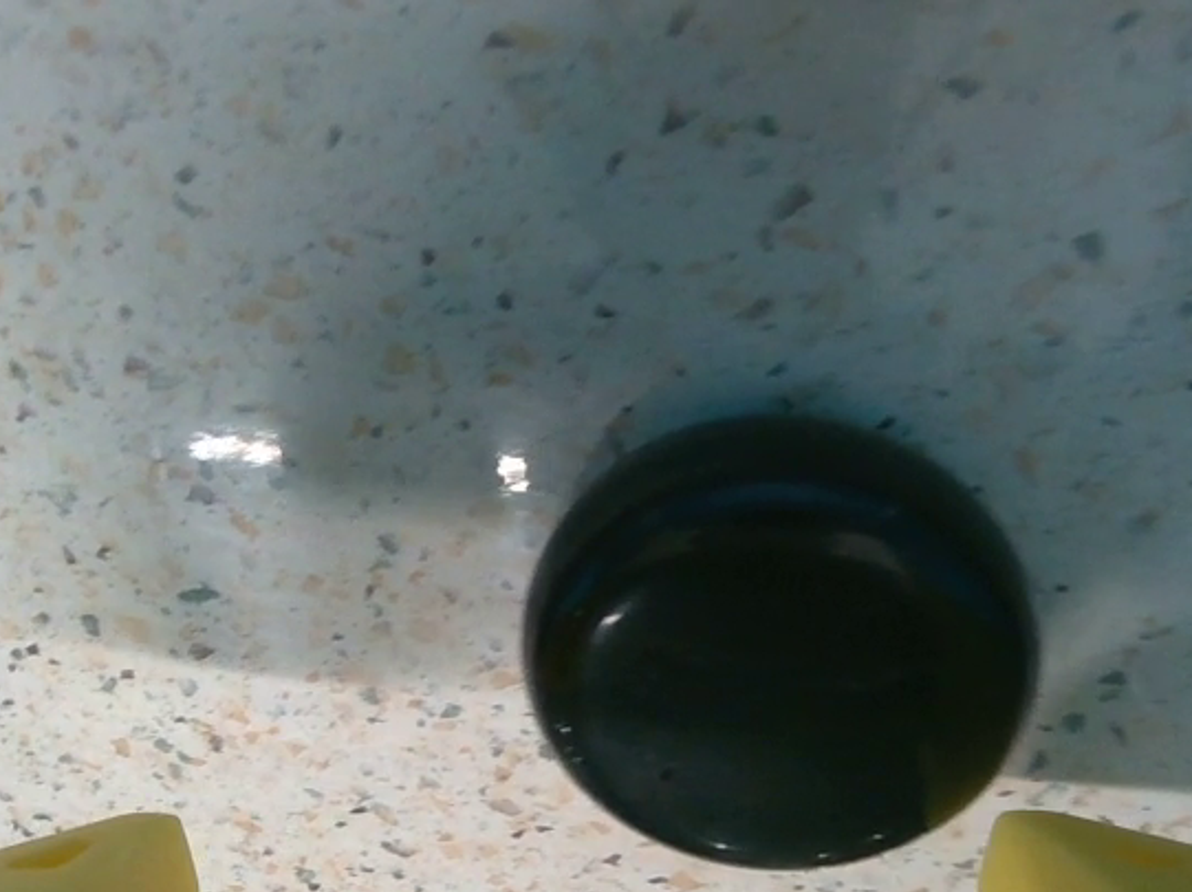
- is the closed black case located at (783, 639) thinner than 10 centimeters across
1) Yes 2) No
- 1
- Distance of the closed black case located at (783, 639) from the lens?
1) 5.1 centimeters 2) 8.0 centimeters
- 2
